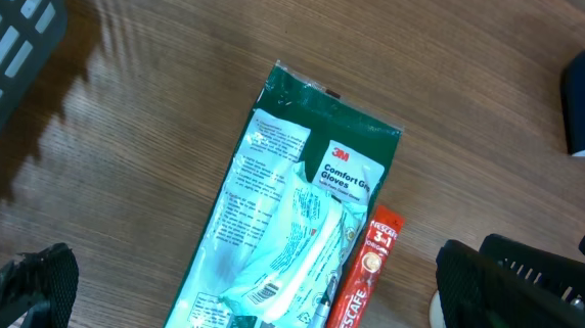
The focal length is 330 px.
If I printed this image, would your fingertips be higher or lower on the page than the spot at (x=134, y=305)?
Higher.
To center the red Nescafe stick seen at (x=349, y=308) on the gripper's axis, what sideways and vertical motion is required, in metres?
0.073 m to the right, 0.179 m down.
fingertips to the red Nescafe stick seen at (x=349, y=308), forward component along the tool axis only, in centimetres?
12.2 cm.
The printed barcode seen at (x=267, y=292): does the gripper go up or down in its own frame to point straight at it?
Down.
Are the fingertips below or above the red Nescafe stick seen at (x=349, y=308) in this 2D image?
Above.
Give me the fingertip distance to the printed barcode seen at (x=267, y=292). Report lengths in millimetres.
163 mm.
